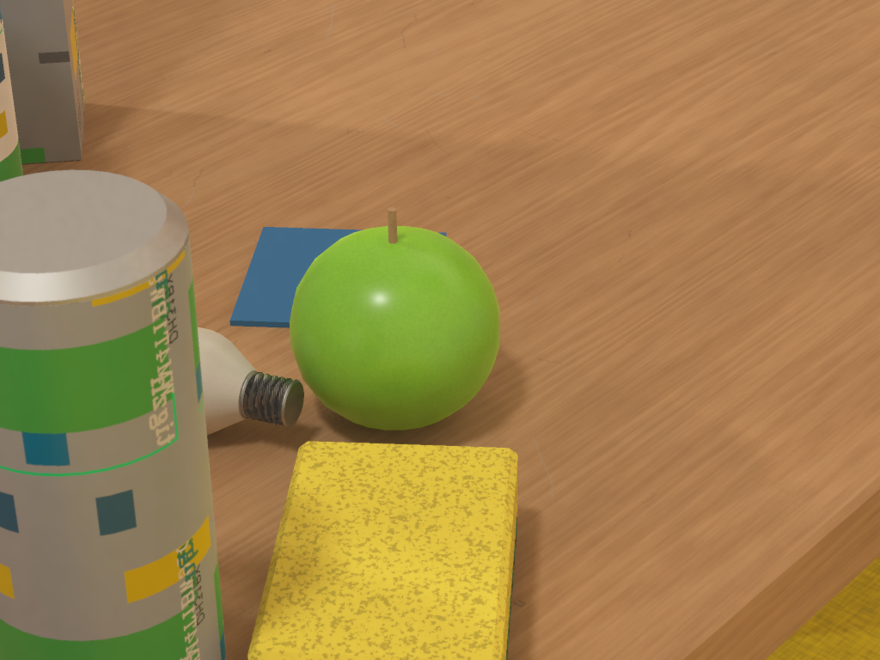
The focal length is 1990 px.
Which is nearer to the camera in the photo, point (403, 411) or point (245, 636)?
point (245, 636)

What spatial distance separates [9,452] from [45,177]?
60mm

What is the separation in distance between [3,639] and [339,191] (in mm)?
302

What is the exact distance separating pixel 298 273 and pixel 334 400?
104mm

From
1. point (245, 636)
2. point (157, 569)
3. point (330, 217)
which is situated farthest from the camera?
point (330, 217)

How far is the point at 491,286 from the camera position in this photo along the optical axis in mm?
567

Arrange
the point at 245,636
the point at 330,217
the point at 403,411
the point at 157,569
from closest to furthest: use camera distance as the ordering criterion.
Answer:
the point at 157,569
the point at 245,636
the point at 403,411
the point at 330,217

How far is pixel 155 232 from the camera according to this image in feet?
1.307

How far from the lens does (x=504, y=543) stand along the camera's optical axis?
0.487 meters

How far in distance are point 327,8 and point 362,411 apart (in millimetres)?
343

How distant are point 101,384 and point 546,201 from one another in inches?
12.84

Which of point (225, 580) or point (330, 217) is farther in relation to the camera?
point (330, 217)

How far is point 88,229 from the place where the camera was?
40.0cm

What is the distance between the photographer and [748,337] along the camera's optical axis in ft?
2.030

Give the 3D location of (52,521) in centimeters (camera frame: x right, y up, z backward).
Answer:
(-8.0, -3.9, -41.0)

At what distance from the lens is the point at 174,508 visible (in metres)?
0.421

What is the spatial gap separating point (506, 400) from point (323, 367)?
65 millimetres

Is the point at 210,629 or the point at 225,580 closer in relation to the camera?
the point at 210,629

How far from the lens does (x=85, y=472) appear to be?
1.326 ft

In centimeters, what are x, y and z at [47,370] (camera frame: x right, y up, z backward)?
(-7.7, -0.8, -39.1)

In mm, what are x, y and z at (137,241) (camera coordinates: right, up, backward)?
(-60, 18, -395)

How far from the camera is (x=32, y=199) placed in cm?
41.1

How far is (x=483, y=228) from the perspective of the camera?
0.683 m
